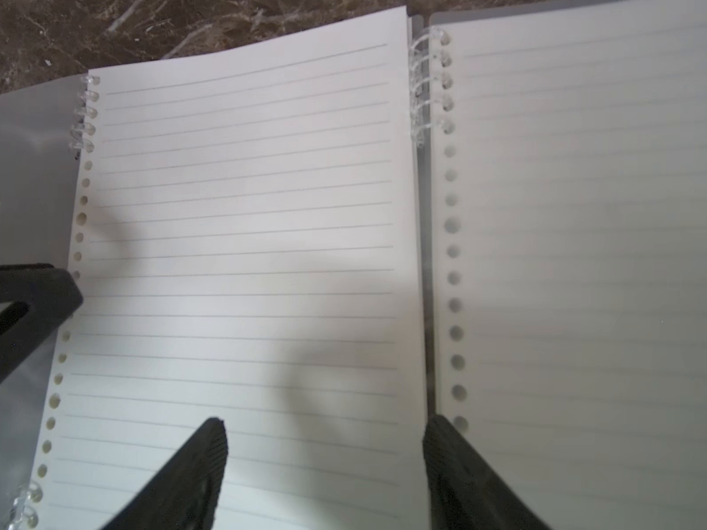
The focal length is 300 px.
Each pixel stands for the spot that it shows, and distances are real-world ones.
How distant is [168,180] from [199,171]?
0.73 inches

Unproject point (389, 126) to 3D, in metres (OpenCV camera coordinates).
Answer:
(0.015, -0.058, 0.135)

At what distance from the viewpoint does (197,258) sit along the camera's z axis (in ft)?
0.449

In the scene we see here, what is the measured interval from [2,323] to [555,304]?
0.197m

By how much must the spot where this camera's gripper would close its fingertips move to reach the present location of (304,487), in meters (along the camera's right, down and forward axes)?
(-0.011, 0.032, 0.022)

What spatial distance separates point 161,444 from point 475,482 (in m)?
0.130

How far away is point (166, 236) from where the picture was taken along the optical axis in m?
0.141

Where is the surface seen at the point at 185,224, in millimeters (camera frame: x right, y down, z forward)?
(-85, -19, 141)

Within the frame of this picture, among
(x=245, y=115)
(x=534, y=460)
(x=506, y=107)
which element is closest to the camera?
(x=534, y=460)

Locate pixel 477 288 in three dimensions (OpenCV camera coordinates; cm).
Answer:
(4.5, 0.8, 11.6)

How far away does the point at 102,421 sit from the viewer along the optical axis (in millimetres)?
130

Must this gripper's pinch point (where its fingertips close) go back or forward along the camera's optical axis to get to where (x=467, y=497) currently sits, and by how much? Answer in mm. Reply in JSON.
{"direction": "back", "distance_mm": 23}

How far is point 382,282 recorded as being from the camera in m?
0.125

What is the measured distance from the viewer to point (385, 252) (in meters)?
0.126

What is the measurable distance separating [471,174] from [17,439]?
0.247 meters

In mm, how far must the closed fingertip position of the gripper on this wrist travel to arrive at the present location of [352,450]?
29

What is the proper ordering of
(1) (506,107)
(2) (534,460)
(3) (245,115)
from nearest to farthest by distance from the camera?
(2) (534,460) < (1) (506,107) < (3) (245,115)

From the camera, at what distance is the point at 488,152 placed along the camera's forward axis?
12.3 cm

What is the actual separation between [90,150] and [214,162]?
85mm

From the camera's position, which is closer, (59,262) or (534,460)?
(534,460)

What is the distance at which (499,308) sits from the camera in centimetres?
11.4

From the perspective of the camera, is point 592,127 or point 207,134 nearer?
point 592,127

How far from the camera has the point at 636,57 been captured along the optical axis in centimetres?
12.2

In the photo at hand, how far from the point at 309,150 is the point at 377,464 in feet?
0.418

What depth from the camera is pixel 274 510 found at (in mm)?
116

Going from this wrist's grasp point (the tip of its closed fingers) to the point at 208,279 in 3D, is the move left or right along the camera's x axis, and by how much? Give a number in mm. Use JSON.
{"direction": "left", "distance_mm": 60}

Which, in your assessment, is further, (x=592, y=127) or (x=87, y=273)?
(x=87, y=273)
